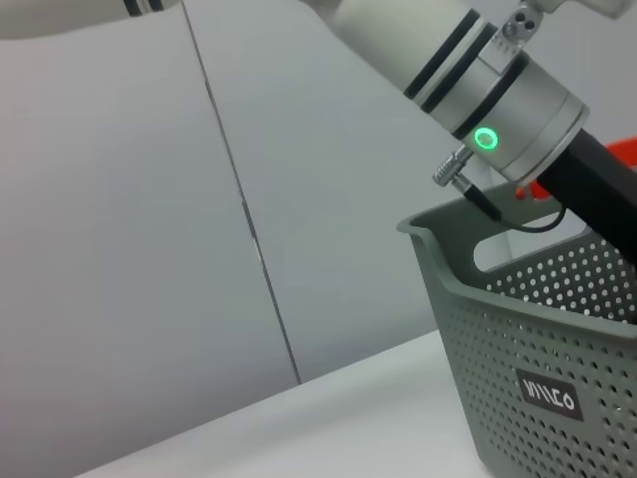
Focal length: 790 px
So which is further, the bin at column 611, row 356 or the point at column 302, row 128?
[1] the point at column 302, row 128 [2] the bin at column 611, row 356
1

I want the one farther from the camera, the point at column 153, row 389 or the point at column 563, row 188.
[1] the point at column 153, row 389 [2] the point at column 563, row 188
1

Work out how far the point at column 445, row 290 is from the camera's viewpoint.
[1] 0.32 m [2] 0.53 m
2

